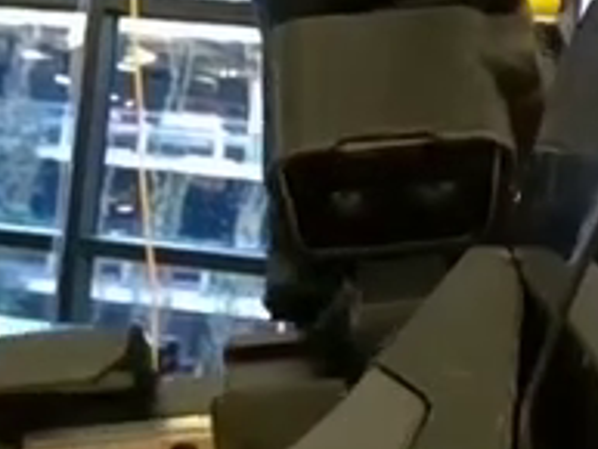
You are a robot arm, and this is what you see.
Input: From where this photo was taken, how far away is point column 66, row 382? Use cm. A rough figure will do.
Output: I'd say 23 centimeters.
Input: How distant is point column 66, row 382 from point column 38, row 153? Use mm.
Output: The distance is about 3385 millimeters.
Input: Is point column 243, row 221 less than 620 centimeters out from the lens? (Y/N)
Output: Y
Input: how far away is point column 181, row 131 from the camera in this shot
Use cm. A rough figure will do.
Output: I'd estimate 339 centimeters.
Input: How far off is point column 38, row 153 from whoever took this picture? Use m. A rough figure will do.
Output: I'd say 3.50 meters.
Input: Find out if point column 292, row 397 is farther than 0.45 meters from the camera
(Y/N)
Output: N
